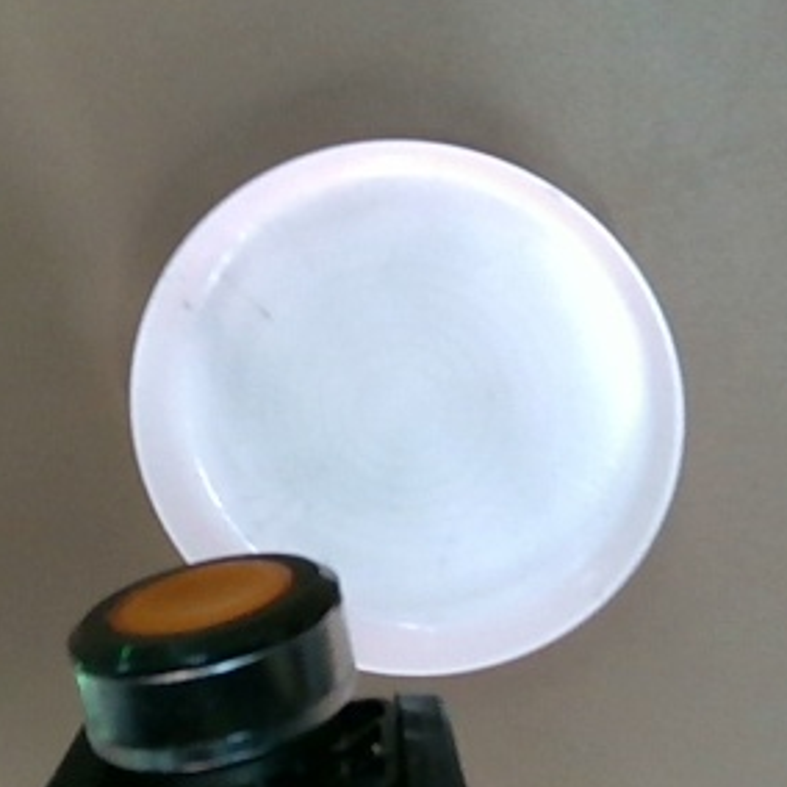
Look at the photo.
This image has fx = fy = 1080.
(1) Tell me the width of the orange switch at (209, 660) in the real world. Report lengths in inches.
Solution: 1.3 in
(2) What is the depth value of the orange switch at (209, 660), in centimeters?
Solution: 12.5 cm
